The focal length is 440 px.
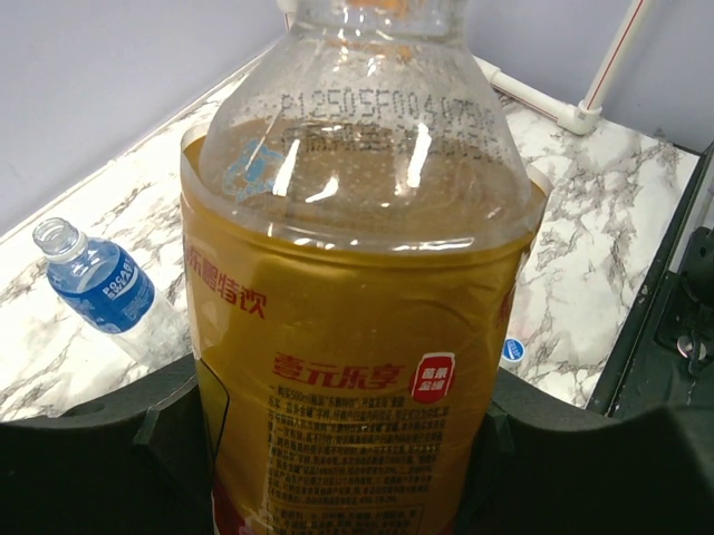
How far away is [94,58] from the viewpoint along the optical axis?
22.40 inches

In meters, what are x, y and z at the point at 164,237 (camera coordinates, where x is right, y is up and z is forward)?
(-0.260, 0.046, 0.578)

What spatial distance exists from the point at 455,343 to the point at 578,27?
2.625ft

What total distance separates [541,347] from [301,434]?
48.7 centimetres

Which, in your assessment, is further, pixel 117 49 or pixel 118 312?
pixel 117 49

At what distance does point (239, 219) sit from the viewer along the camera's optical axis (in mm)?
57

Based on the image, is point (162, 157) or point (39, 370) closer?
point (39, 370)

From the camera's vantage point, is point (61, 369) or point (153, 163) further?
point (153, 163)

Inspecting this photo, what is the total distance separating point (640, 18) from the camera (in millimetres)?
526

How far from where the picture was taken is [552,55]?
2.388 ft

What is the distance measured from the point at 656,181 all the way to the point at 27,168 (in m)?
0.872

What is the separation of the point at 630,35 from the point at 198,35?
2.010 feet

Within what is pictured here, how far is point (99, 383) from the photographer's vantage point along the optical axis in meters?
0.473

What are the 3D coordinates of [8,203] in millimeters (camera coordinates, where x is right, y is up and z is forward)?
(-466, 92, 572)

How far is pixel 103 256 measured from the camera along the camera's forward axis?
1.174 feet

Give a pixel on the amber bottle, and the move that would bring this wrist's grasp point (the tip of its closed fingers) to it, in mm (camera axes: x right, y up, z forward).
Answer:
(357, 391), offset (6, 3, -90)

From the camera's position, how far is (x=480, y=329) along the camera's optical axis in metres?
0.063

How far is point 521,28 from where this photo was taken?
728 millimetres
